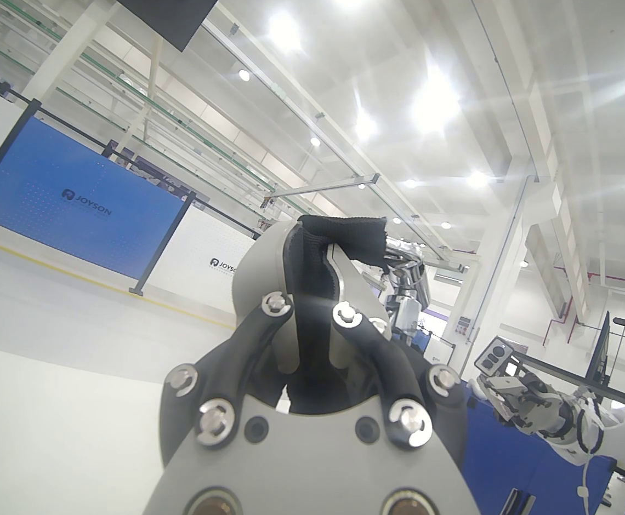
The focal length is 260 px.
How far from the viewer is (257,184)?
22.975 feet

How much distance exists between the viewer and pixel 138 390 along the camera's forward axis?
43.0 cm

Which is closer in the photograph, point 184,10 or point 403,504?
point 403,504

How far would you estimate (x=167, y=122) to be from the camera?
5801mm

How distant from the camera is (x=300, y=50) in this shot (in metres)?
3.76

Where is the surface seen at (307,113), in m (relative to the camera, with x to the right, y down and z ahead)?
(-0.091, -2.480, 4.411)

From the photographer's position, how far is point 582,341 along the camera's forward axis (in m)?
6.14

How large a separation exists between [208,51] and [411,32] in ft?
11.06

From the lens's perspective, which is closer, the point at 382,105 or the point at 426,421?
the point at 426,421

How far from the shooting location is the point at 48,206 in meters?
2.19

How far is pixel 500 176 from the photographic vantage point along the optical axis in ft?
14.32

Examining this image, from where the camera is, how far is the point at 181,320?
2658mm

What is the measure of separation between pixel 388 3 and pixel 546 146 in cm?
294.9

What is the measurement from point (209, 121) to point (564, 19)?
20.722 ft

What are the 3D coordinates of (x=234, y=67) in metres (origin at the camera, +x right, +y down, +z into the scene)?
(-1.364, -3.336, 4.393)

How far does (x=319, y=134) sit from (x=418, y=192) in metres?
2.43

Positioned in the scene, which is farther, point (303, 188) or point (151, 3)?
point (303, 188)

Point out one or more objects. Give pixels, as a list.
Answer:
- lock (407,274)
